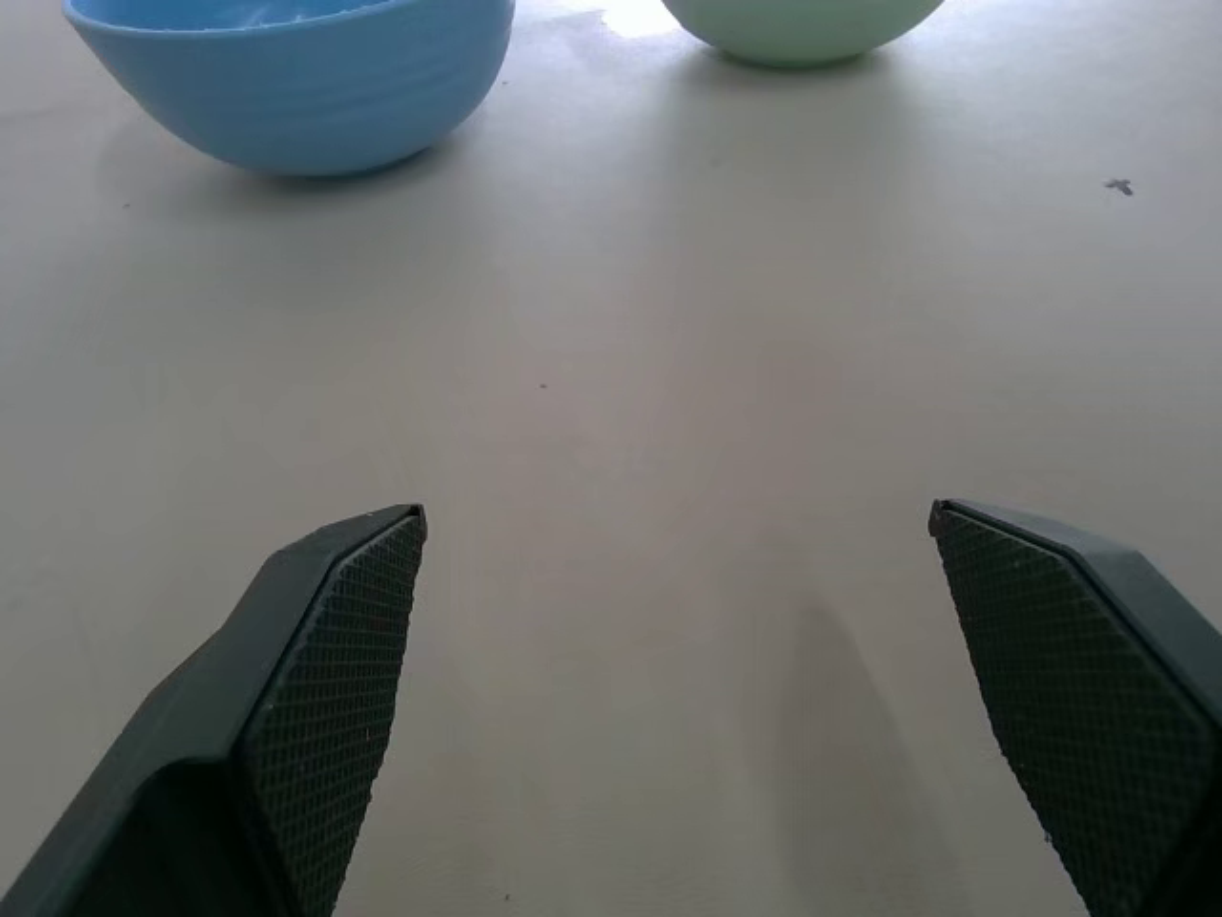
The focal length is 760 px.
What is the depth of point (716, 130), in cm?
24.2
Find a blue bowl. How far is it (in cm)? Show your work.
Pixel: (298, 83)
Edge pixels: (125, 88), (489, 88)
Span in pixels = 489 - 125 = 364 px
Real span ≈ 9.7 cm
Distance = focal length × real span / span in pixels = 760 × 9.7 / 364 = 20.3 cm
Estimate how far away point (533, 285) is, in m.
0.19
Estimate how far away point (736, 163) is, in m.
0.23
